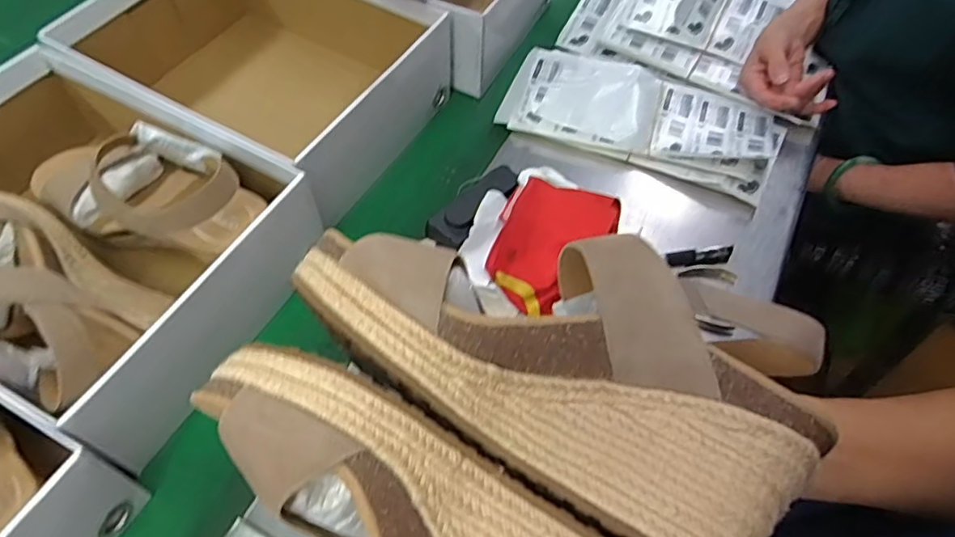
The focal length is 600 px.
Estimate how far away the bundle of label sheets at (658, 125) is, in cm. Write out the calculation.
Endpoints: (514, 79), (773, 158)
Actual size ~ 29.0 cm
Size in the image = sqrt((773 - 514)**2 + (158 - 79)**2) = 271 px
Depth = focal length * actual size / size in the image = 600 * 29.0 / 271 = 64.2 cm
